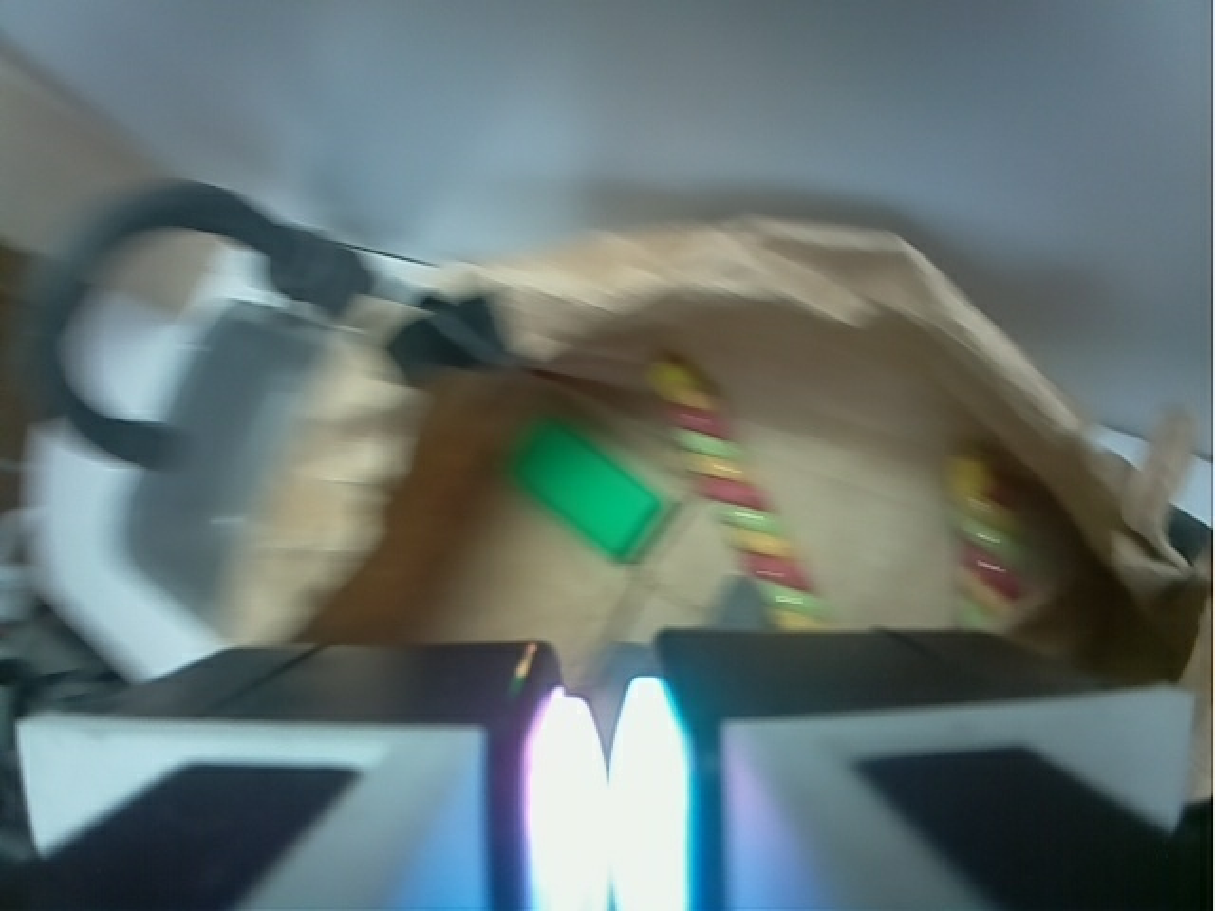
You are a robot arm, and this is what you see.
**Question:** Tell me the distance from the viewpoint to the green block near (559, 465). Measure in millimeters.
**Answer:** about 247 mm

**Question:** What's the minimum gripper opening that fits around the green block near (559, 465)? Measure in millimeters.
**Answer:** about 30 mm

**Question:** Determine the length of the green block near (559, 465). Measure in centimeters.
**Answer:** about 6.5 cm

